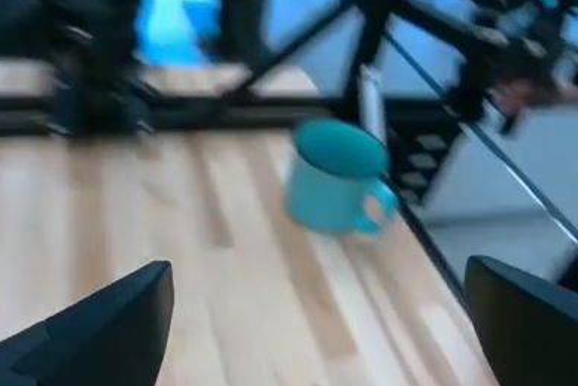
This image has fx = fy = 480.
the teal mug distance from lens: 0.519 m
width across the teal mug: 0.104 m
